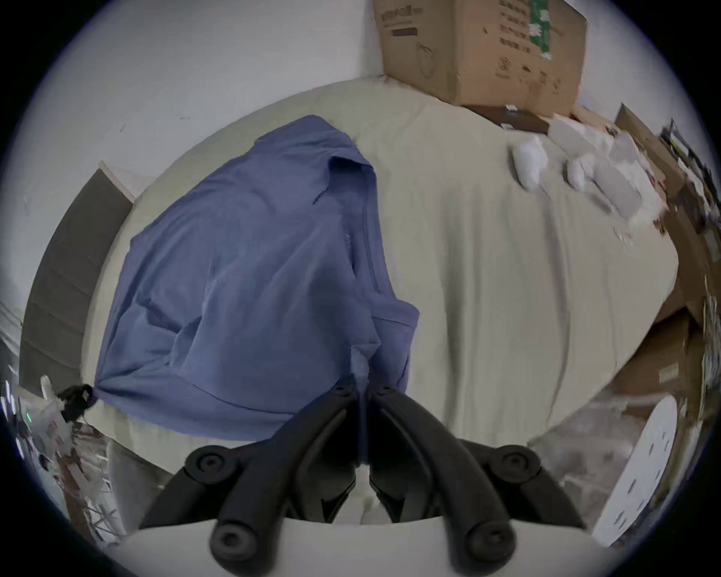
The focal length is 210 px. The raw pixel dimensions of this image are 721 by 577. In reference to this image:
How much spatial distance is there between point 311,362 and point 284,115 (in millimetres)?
701

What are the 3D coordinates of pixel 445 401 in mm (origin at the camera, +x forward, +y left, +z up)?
(137, -63, -84)

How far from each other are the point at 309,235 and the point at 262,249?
0.056 m

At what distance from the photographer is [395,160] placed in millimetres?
265

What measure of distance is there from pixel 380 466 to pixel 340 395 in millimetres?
40

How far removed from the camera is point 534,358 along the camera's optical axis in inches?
5.23

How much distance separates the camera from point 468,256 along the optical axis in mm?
182

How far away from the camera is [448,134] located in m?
0.289

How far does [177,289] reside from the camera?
0.735 ft

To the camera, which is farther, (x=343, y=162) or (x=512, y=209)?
(x=343, y=162)

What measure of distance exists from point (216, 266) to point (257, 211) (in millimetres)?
88

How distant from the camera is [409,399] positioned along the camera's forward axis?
81 mm

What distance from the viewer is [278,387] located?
0.161 metres

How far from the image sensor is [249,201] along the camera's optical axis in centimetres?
25.2

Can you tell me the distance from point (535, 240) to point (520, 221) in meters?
0.029

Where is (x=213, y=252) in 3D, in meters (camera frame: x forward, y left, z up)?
(0.237, 0.195, 0.048)

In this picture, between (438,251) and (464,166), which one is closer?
(438,251)

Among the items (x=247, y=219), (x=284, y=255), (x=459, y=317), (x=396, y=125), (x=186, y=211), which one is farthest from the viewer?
(x=396, y=125)

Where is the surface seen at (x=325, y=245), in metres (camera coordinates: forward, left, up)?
(0.205, 0.034, 0.042)

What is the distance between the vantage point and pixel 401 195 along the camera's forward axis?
0.759 feet

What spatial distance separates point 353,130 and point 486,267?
0.348m

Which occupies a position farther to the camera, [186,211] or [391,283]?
[186,211]

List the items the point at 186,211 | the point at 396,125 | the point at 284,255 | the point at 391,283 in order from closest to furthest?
the point at 391,283, the point at 284,255, the point at 186,211, the point at 396,125
